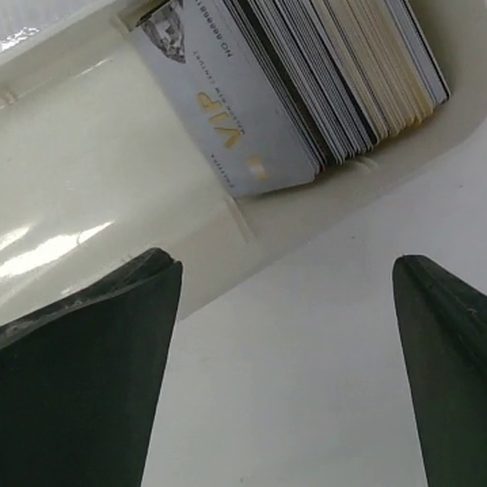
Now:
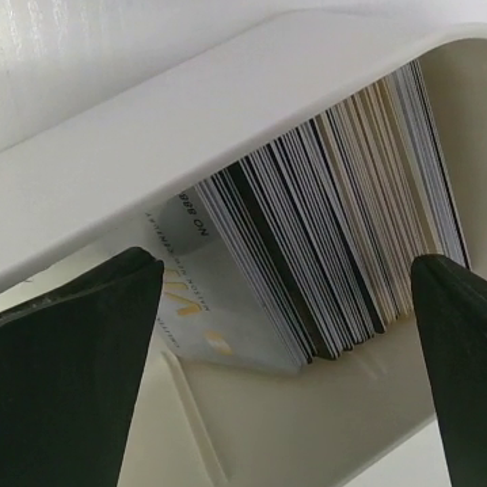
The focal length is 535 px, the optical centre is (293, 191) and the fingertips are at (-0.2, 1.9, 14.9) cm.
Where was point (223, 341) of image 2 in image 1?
[259, 165]
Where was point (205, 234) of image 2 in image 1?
[231, 55]
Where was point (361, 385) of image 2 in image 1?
[358, 178]
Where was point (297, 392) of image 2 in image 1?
[311, 188]
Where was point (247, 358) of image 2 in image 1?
[278, 177]
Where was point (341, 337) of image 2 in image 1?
[343, 146]
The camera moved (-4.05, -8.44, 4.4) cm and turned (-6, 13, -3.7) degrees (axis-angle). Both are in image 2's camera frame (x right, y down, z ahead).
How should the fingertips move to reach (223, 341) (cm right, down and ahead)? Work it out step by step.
Same point in image 1: (259, 165)
Lens distortion: small
Corrected for the turn = (259, 165) rotated by (6, -13, 3.7) degrees = (136, 100)
Shift in y = 100 − 341 = -241 px
Pixels from centre = 100 − 191 = -91 px
Depth = (focal length × move down − pixels from centre × move ahead) ÷ shift = (535 × (-8.44) − (-91) × 4.4) ÷ (-241) = (-4515.4 − (-400.4)) ÷ (-241) = -4115 ÷ (-241) = 17.1 cm
Right of the camera = (x − centre x) × depth ÷ focal length = (223 − 293) × 17.1 ÷ 535 = -2.2 cm
Down from the camera = (y − centre y) × depth ÷ focal length = (341 − 191) × 17.1 ÷ 535 = 4.8 cm
From the fingertips = (right, down, depth) − fingertips = (-2.2, 4.8, 17.1) − (-0.2, 1.9, 14.9) = (-2.0, 2.9, 2.2) cm
Between the fingers? no
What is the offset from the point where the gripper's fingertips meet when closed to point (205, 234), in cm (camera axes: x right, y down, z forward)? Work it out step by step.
Same point in image 1: (231, 55)
Lens distortion: small
Corrected for the turn = (231, 55) rotated by (6, -13, 3.7) degrees = (110, -24)
Shift in y = -24 − 234 = -258 px
Pixels from centre = -24 − 191 = -215 px
Depth = (focal length × move down − pixels from centre × move ahead) ÷ shift = (535 × (-8.44) − (-215) × 4.4) ÷ (-258) = (-4515.4 − (-946)) ÷ (-258) = -3569.4 ÷ (-258) = 13.8 cm
Right of the camera = (x − centre x) × depth ÷ focal length = (205 − 293) × 13.8 ÷ 535 = -2.3 cm
Down from the camera = (y − centre y) × depth ÷ focal length = (234 − 191) × 13.8 ÷ 535 = 1.1 cm
From the fingertips = (right, down, depth) − fingertips = (-2.3, 1.1, 13.8) − (-0.2, 1.9, 14.9) = (-2.1, -0.8, -1.1) cm
Between the fingers? maybe
